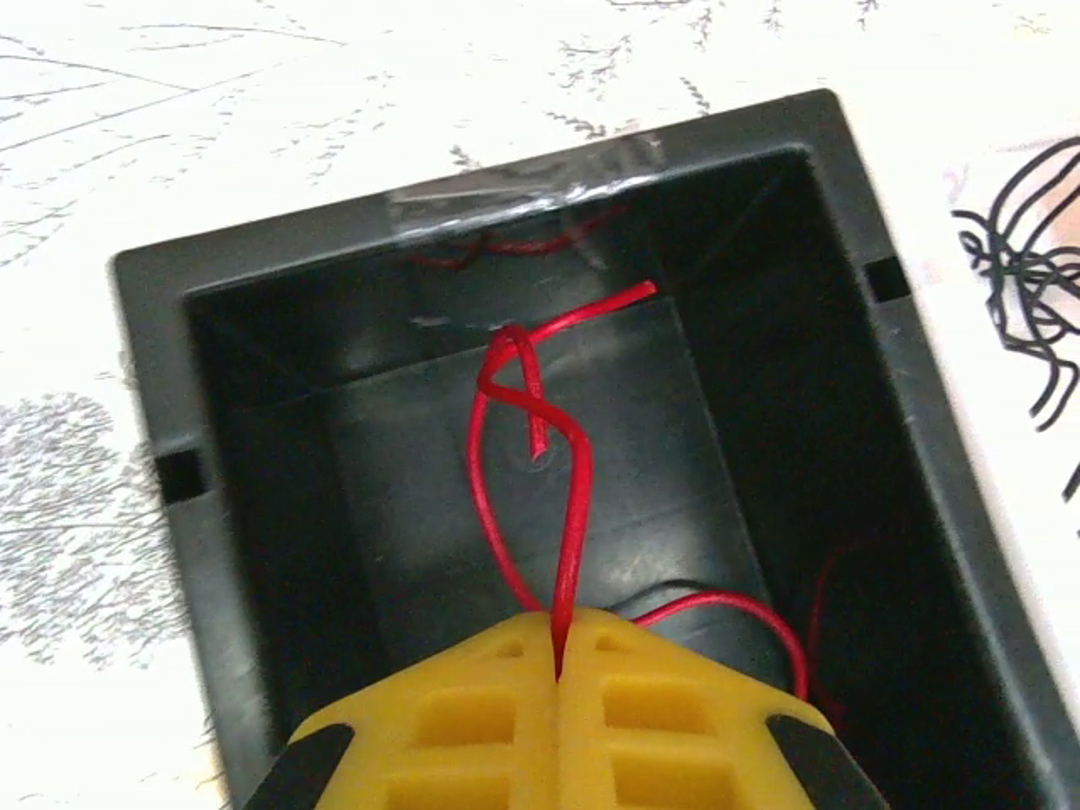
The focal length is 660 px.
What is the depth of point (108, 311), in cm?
17.0
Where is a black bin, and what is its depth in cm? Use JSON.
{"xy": [763, 412], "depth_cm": 15.1}
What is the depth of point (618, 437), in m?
0.174
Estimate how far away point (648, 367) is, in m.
0.178
